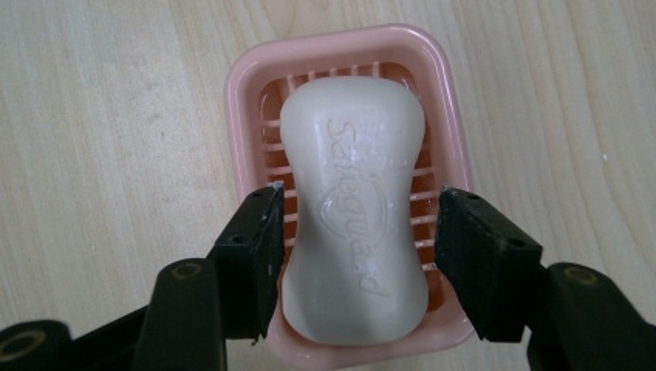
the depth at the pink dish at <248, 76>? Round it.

approximately 0.12 m

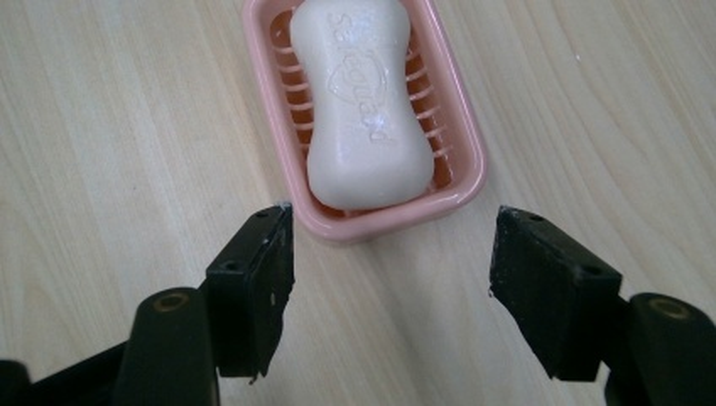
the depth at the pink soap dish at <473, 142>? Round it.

approximately 0.16 m

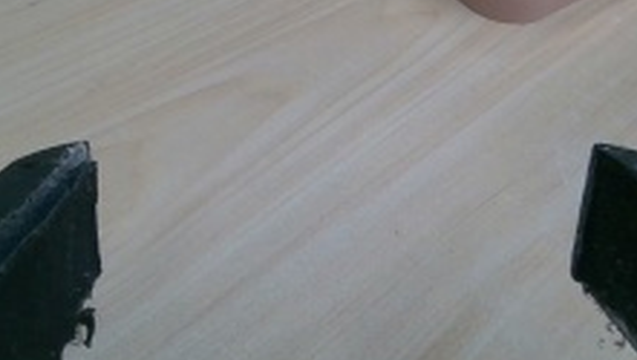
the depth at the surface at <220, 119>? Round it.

approximately 0.22 m

